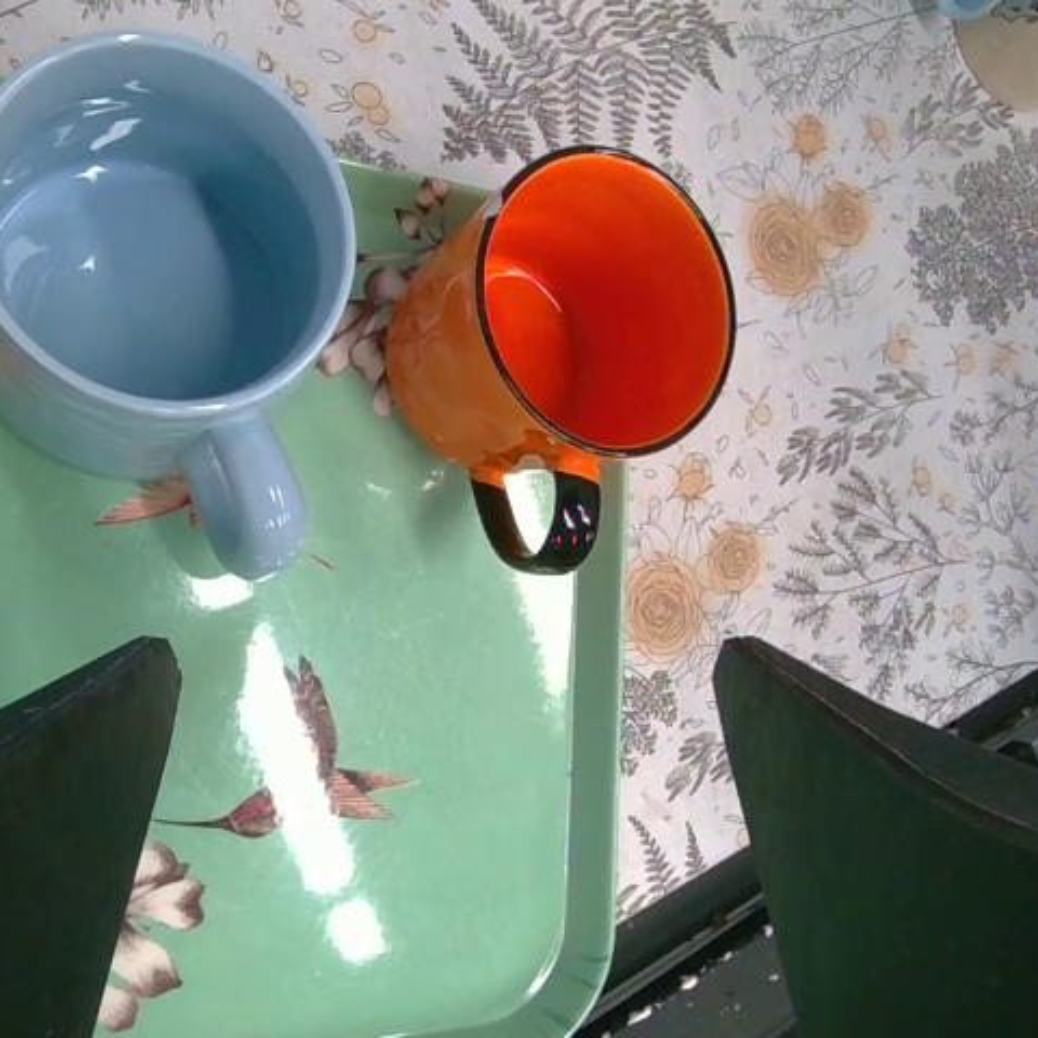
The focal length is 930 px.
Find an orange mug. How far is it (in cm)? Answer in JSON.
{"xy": [559, 340], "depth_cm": 34.8}
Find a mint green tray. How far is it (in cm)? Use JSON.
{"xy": [405, 917], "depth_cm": 32.0}
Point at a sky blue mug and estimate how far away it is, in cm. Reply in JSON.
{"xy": [158, 249], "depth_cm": 29.1}
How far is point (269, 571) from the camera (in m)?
0.244
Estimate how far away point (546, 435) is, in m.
0.256
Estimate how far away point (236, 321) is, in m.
0.299
